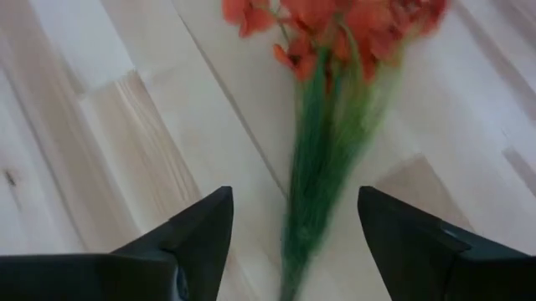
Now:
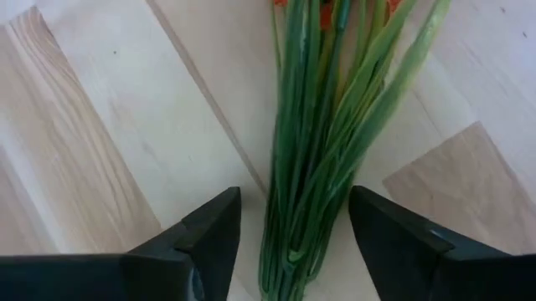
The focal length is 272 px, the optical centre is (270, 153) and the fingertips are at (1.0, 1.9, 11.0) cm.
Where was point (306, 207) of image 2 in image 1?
[315, 206]
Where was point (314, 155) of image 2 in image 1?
[322, 173]
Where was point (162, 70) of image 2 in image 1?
[215, 114]
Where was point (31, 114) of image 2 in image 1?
[128, 140]
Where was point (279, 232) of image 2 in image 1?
[295, 221]
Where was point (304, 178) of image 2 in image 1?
[315, 188]
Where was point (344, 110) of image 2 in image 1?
[340, 146]
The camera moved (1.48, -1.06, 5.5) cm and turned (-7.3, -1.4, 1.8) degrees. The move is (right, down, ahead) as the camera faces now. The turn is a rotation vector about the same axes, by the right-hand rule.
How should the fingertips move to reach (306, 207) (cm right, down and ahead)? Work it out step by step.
In image 1: (315, 206)
Lens distortion: small
Without the rotation = (315, 206) rotated by (7.3, 1.4, -1.8) degrees = (322, 169)
Shift in y = 169 - 207 = -38 px
Pixels from centre = 169 - 153 = 16 px
Depth = (focal length * move down - pixels from centre * move ahead) / shift = (272 * (-1.06) - 16 * 5.5) / (-38) = (-288.32 - 88) / (-38) = -376.32 / (-38) = 9.9 cm
Right of the camera = (x - centre x) * depth / focal length = (306 - 270) * 9.9 / 272 = 1.3 cm
Down from the camera = (y - centre y) * depth / focal length = (207 - 153) * 9.9 / 272 = 2.0 cm
From the fingertips = (right, down, depth) - fingertips = (1.3, 2.0, 9.9) - (1.0, 1.9, 11.0) = (0.3, 0.1, -1.1) cm
Between the fingers? yes
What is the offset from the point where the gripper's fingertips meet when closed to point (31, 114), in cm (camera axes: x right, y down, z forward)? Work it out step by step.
In image 1: (128, 140)
Lens distortion: small
Without the rotation = (128, 140) rotated by (7.3, 1.4, -1.8) degrees = (134, 110)
Shift in x = 134 - 31 = 103 px
Pixels from centre = 134 - 270 = -136 px
Depth = (focal length * move right - pixels from centre * move ahead) / shift = (272 * 1.48 - (-136) * 5.5) / 103 = (402.56 - (-748)) / 103 = 1150.56 / 103 = 11.2 cm
Right of the camera ~ -10.0 cm
Down from the camera ~ -1.6 cm
From the fingertips = (right, down, depth) - fingertips = (-10.0, -1.6, 11.2) - (1.0, 1.9, 11.0) = (-11.0, -3.5, 0.2) cm
Between the fingers? no
